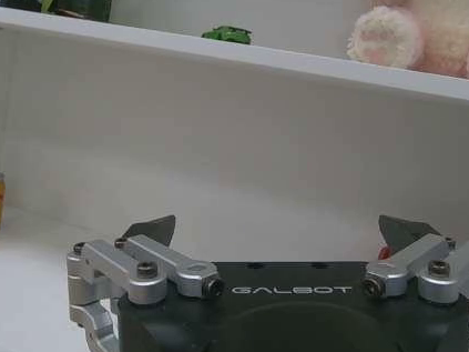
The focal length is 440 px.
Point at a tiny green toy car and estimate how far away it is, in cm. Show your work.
Location: (237, 33)
Endpoints: (210, 31), (250, 37)
Size in the image = sqrt((250 - 210)^2 + (37 - 31)^2) = 40 px
Actual size ≈ 4.8 cm
Depth = focal length * actual size / size in the image = 440 * 4.8 / 40 = 52.8 cm
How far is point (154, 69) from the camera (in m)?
0.73
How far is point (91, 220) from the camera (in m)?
0.77
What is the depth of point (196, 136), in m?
0.71
